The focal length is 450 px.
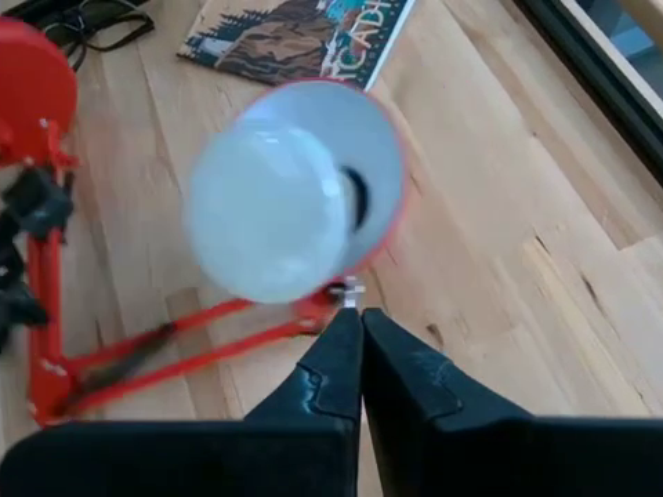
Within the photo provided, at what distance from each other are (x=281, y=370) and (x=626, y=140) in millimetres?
331

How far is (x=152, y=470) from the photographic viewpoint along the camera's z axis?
3.6 centimetres

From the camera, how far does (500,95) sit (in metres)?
0.396

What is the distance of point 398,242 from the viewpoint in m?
0.371

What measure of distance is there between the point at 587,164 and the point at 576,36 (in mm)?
118

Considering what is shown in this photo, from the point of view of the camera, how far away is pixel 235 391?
1.171ft

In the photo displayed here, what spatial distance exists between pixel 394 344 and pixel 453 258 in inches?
11.32

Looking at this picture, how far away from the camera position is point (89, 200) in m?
0.445

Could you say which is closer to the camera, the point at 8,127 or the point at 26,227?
the point at 26,227

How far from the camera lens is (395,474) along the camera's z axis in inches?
2.97

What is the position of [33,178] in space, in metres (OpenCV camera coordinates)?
(-0.208, -0.049, 0.307)

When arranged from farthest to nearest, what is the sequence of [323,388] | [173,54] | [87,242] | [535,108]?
[173,54] > [87,242] > [535,108] > [323,388]

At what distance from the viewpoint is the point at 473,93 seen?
1.319 feet

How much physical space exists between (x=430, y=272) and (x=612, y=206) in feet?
0.484

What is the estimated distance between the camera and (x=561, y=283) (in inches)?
13.27

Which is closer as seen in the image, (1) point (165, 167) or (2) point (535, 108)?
(2) point (535, 108)

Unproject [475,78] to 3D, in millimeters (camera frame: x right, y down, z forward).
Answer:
(130, -153, 406)
